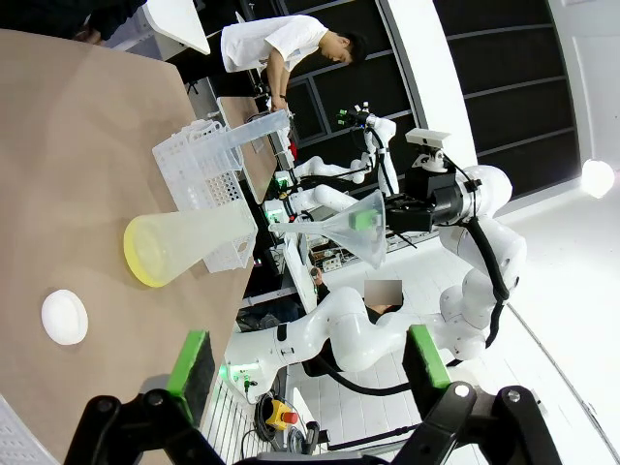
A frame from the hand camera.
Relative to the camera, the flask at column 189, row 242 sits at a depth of 43cm.
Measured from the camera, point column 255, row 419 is 91cm away.
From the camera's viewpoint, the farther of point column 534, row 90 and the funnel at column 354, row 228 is point column 534, row 90.
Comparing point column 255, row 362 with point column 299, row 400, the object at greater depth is point column 299, row 400.
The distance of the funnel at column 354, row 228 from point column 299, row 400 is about 101cm.
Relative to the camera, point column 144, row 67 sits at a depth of 62cm.
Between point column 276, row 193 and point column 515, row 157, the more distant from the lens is point column 515, row 157.
